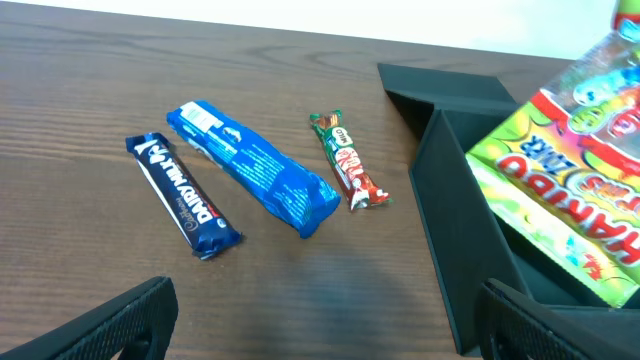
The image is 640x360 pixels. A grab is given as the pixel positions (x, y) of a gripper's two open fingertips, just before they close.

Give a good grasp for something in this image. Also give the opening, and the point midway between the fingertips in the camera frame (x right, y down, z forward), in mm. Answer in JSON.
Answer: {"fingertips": [[148, 209], [206, 183]], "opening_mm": 50, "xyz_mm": [-121, 13, 272]}

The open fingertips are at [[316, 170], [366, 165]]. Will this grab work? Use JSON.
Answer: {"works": true}

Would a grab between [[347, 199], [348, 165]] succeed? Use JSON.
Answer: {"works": false, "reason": "too_narrow"}

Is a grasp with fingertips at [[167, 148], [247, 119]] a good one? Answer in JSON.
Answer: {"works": false, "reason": "off_balance"}

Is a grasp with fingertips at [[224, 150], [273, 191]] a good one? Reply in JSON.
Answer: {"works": false, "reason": "too_narrow"}

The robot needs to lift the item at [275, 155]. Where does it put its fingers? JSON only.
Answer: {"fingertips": [[203, 187], [280, 148]]}

